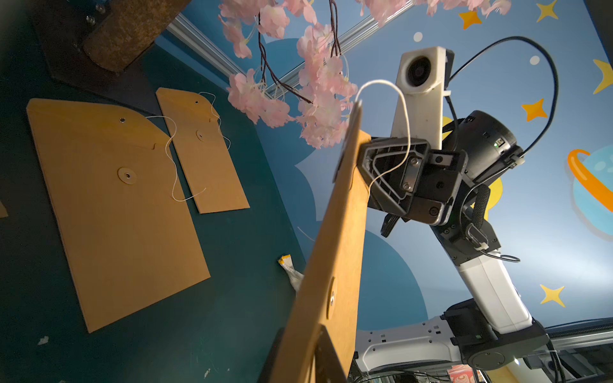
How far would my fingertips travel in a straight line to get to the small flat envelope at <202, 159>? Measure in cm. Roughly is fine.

The gap is 44 centimeters.

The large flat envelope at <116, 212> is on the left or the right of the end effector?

From what I can see, left.

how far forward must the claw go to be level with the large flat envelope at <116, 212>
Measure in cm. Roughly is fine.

About 18 centimeters along the axis.

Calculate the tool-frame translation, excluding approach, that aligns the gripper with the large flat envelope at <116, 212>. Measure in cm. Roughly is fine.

Go 23 centimeters to the left and 4 centimeters down.

